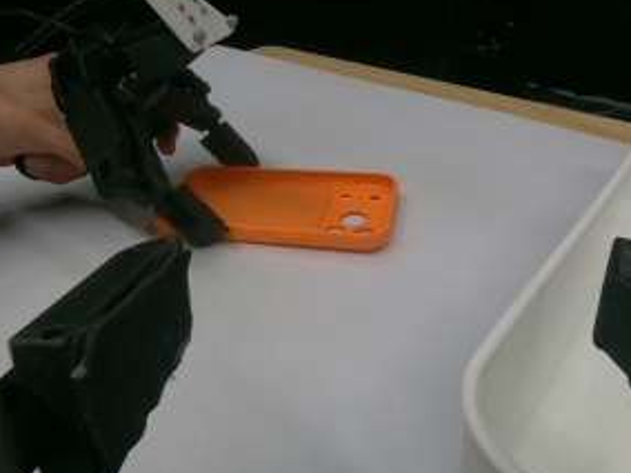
What's the distance to the surface at column 472, row 36 from the camera position?
1. 2362 mm 2. 1655 mm
2
I need to know which of the surface at column 598, row 63 and the surface at column 347, row 292 is farther from the camera.
1. the surface at column 347, row 292 2. the surface at column 598, row 63
2
Looking at this photo, what's the depth of the surface at column 394, row 458?
1. 89 mm 2. 182 mm 3. 259 mm 4. 127 mm
2
In this image, is the surface at column 267, row 89 over 300 mm away from the camera?
1. Yes 2. No
1
Depth estimate for the surface at column 505, row 143, please.
1. 809 mm 2. 388 mm 3. 186 mm
2
